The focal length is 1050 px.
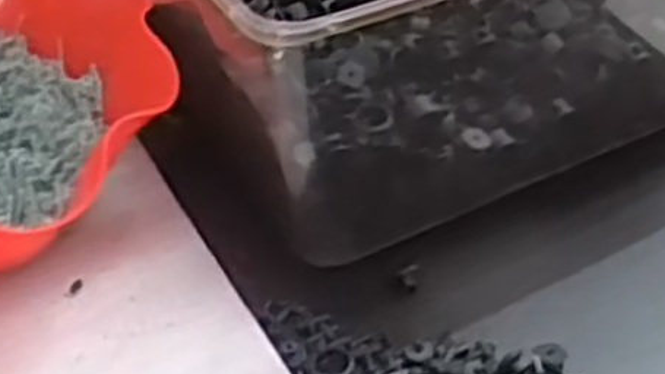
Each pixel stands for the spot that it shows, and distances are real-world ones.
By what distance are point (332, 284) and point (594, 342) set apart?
0.12m

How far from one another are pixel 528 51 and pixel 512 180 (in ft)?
0.21

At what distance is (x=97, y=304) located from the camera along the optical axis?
45.1 centimetres

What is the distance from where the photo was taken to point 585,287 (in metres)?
0.47

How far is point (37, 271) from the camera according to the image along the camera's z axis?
46.9cm

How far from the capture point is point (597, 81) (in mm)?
477

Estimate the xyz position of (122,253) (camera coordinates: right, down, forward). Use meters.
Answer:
(-0.092, 0.029, 0.475)

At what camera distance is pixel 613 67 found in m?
0.48

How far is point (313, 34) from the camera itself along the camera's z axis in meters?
0.36

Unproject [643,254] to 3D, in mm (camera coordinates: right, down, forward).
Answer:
(147, 32, 485)

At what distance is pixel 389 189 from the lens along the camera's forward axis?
45.8 cm

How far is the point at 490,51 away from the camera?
517 mm

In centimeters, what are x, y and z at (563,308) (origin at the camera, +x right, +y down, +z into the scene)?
(10.1, 5.3, 45.1)

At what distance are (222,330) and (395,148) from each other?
102 millimetres

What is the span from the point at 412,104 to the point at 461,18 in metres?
0.13

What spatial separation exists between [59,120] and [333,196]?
0.15 metres

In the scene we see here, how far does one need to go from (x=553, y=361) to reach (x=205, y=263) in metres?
0.16

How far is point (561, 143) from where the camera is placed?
1.635ft
